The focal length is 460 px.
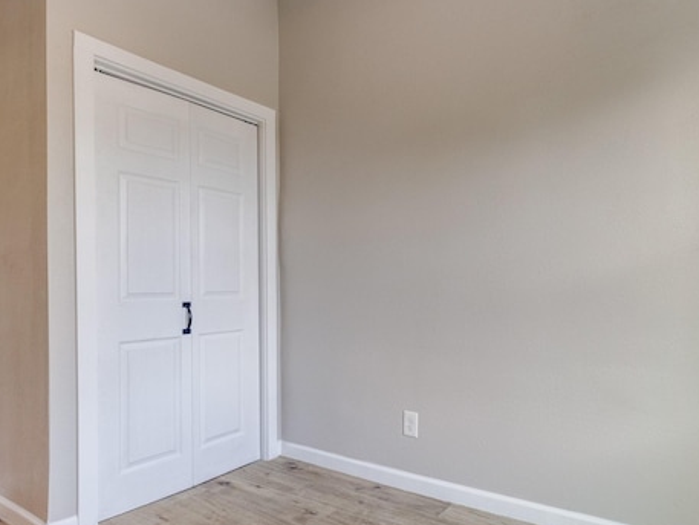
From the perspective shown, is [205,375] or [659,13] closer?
[659,13]

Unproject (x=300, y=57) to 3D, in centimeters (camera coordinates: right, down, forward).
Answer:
(-28, -122, 286)

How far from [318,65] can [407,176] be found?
37.3 inches

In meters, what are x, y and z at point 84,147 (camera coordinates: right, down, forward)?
(-1.11, -0.48, 2.09)

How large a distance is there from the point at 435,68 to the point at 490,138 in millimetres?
485

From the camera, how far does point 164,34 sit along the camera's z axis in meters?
2.41

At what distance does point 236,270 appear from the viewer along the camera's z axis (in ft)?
8.98

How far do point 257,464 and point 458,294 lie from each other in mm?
1586

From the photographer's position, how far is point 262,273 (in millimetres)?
2835

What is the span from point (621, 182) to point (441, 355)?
3.61 ft

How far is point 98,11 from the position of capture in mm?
2178

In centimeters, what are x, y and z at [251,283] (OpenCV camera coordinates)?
(-57, 13, 282)

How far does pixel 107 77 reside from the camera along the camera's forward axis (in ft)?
7.30

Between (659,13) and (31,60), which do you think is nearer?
(659,13)

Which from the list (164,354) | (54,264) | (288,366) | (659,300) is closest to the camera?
(659,300)

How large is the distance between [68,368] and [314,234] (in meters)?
1.35

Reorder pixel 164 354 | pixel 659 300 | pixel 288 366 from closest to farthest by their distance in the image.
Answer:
pixel 659 300 < pixel 164 354 < pixel 288 366

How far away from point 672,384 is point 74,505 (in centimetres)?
247

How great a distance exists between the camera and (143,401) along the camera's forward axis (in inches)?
89.4

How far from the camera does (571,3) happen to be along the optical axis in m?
1.91

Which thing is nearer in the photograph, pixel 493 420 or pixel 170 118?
pixel 493 420

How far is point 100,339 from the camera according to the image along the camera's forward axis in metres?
2.12

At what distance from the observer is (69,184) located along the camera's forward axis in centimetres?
205
